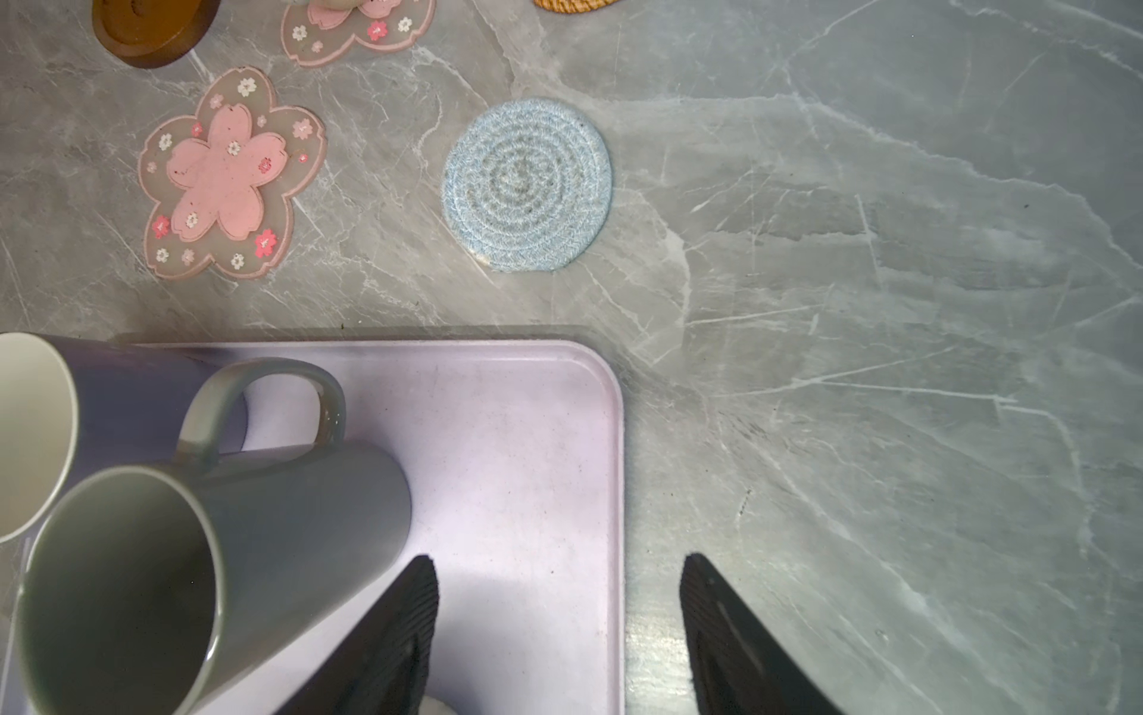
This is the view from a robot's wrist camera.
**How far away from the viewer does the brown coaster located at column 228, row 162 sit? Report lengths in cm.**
28.9 centimetres

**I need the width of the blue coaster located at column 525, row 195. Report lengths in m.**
0.104 metres

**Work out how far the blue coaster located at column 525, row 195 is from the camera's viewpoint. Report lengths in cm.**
24.2 centimetres

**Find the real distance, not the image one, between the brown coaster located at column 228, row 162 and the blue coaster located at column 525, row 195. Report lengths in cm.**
22.6 centimetres

